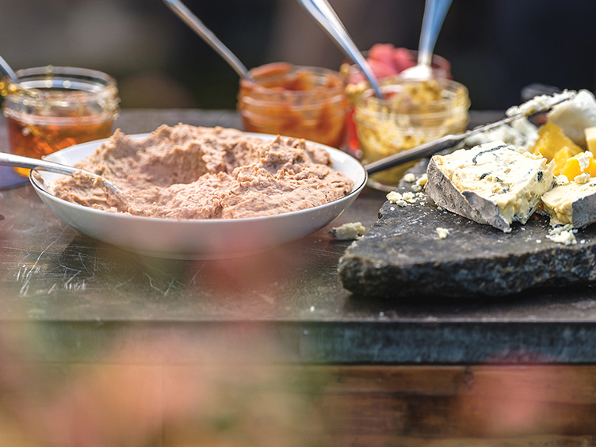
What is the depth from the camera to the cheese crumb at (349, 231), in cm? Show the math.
Edge pixels: (329, 234), (365, 229)
Real size across the line of sight ≈ 2.3 cm
Size in the image = √((365 - 329)² + (234 - 229)²) = 36 px
Focal length ≈ 3770 px
Depth = focal length × real size / size in the image = 3770 × 2.3 / 36 = 240.9 cm
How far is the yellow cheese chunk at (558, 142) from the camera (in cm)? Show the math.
Edge pixels: (539, 129), (583, 150)
Real size across the line of sight ≈ 3.2 cm
Size in the image = √((583 - 539)² + (150 - 129)²) = 49 px
Depth = focal length × real size / size in the image = 3770 × 3.2 / 49 = 246.2 cm
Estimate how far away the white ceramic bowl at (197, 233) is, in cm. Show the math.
Edge pixels: (30, 184), (363, 188)
Real size across the line of sight ≈ 20.2 cm
Size in the image = √((363 - 30)² + (188 - 184)²) = 333 px
Depth = focal length × real size / size in the image = 3770 × 20.2 / 333 = 228.7 cm
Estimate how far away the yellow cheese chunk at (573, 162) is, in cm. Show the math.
Edge pixels: (552, 163), (589, 163)
Real size across the line of sight ≈ 2.3 cm
Size in the image = 589 - 552 = 37 px
Depth = focal length × real size / size in the image = 3770 × 2.3 / 37 = 234.4 cm
